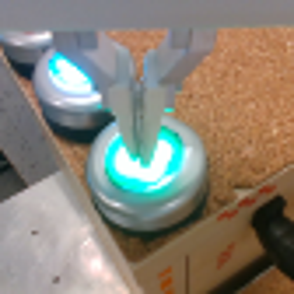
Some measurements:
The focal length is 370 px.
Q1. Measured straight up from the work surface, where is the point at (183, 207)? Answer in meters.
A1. Its height is 0.025 metres.

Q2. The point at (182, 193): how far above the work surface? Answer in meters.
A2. Its height is 0.032 metres.

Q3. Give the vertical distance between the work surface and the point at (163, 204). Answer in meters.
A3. Its height is 0.031 metres.

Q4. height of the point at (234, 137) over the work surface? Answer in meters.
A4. Its height is 0.000 metres.

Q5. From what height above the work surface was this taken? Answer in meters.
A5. It's 0.202 metres up.

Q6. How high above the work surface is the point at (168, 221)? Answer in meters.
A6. Its height is 0.021 metres.

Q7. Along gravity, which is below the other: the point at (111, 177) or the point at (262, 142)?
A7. The point at (262, 142) is lower.

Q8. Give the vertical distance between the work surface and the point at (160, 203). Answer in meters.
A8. Its height is 0.032 metres.

